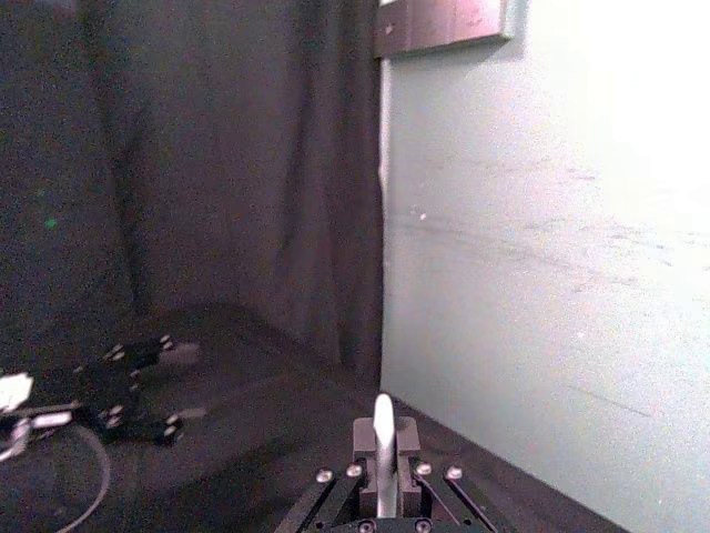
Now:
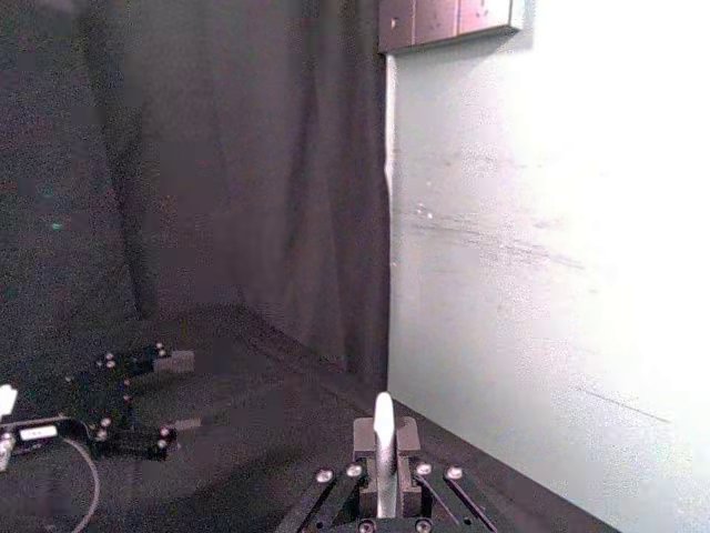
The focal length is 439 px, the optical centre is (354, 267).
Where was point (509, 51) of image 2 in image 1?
[501, 59]
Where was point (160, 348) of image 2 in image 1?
[165, 341]
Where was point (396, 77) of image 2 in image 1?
[391, 81]
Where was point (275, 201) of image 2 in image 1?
[272, 200]
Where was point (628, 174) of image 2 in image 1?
[614, 179]
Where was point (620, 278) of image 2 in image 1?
[606, 278]
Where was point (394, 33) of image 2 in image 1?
[390, 39]
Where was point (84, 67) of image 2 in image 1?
[87, 66]
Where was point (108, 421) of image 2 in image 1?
[118, 409]
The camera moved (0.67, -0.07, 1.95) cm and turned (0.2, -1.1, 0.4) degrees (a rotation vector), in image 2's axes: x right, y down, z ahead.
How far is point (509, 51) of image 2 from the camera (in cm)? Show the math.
Match in image 1: (501, 59)
Lens distortion: small
Corrected for the turn = (501, 59) rotated by (-0.2, 1.1, -0.4) degrees = (509, 58)
Disparity in y = 58 - 51 = 7 px, too small to triangulate
Estimated depth: about 66.0 cm
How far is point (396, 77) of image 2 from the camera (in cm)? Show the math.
Match in image 1: (391, 81)
Lens distortion: small
Corrected for the turn = (391, 81) rotated by (-0.2, 1.1, -0.4) degrees = (398, 82)
Disparity in y = 82 - 77 = 5 px, too small to triangulate
Estimated depth: about 82.9 cm
